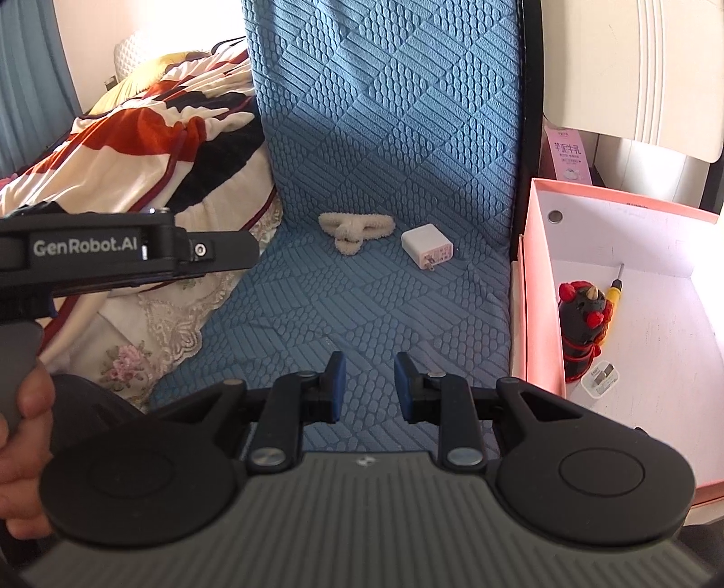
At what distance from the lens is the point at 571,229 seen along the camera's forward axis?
0.367 meters

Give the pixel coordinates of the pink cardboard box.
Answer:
(539,290)

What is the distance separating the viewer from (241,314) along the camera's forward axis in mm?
401

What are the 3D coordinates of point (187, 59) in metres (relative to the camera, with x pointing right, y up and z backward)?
(-0.859, 1.042, -1.176)

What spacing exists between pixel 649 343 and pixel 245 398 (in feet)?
1.351

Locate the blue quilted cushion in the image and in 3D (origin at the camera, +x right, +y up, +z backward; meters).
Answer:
(385, 136), at (0.023, 0.182, -0.407)

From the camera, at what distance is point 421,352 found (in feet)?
1.088

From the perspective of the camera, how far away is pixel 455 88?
0.336 meters

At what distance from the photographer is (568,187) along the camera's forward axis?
33.3 cm

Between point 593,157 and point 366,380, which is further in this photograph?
point 593,157

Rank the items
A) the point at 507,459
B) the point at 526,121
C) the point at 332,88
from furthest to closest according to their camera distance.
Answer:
the point at 332,88 > the point at 526,121 > the point at 507,459

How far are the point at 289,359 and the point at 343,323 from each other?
0.074 meters

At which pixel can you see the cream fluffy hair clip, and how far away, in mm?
[355, 231], 454 mm

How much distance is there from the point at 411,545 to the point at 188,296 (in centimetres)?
41.0

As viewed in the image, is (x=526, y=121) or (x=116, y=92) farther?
(x=116, y=92)

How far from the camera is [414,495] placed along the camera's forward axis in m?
0.047

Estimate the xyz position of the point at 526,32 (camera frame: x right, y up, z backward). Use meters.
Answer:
(0.168, 0.259, -0.255)

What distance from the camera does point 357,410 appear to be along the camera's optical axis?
0.296 meters

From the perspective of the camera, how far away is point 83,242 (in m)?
0.067

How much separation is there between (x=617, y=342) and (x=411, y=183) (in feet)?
1.090
